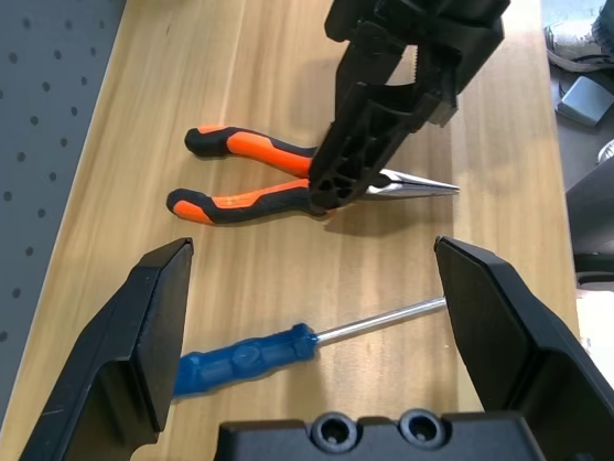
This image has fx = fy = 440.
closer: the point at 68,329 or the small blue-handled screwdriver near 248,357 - the small blue-handled screwdriver near 248,357
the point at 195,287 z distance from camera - 24.3 centimetres
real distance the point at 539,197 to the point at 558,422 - 17.6 centimetres
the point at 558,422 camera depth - 8.1 centimetres
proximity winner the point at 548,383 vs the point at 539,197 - the point at 548,383
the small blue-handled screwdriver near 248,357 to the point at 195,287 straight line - 5.7 centimetres
